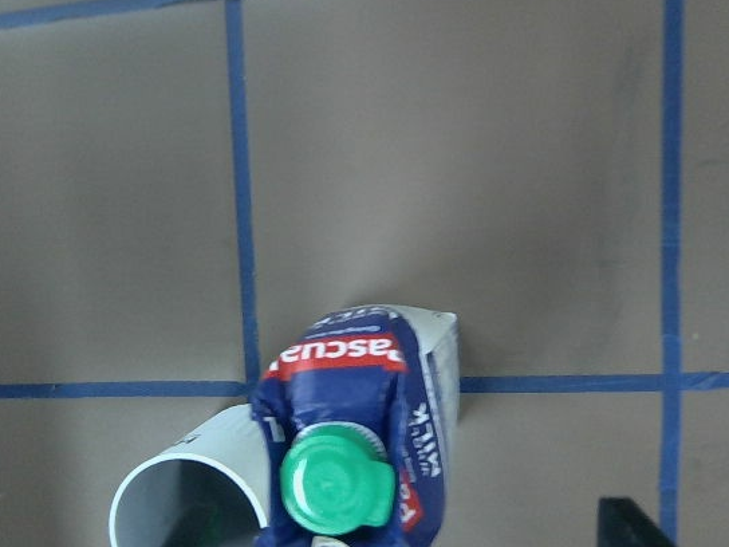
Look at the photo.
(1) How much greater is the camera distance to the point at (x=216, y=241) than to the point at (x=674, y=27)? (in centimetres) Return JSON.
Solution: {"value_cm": 5.0}
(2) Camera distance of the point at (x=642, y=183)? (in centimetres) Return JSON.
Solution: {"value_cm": 34.2}
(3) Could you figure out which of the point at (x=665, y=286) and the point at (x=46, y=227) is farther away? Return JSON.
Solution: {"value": "point at (x=46, y=227)"}
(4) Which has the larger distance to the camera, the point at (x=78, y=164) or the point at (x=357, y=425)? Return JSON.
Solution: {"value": "point at (x=78, y=164)"}
